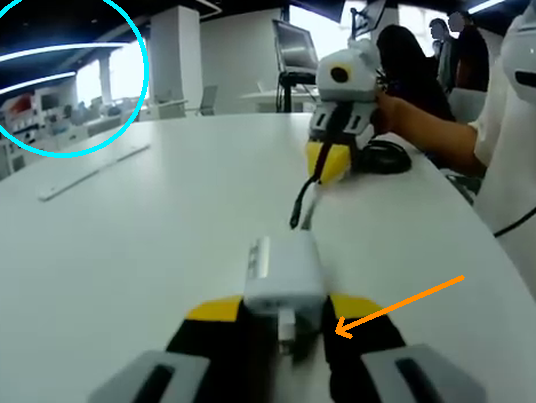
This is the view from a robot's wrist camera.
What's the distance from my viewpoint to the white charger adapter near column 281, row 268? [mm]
about 110 millimeters

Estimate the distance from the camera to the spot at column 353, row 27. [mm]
about 1360 millimeters

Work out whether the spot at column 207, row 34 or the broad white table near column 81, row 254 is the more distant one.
the spot at column 207, row 34

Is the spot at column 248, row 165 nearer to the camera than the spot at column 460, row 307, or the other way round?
the spot at column 460, row 307

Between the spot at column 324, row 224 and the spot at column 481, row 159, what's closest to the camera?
the spot at column 324, row 224

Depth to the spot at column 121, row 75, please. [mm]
about 4592 millimeters

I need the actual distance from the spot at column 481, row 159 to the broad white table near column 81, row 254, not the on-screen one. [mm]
about 570 millimeters

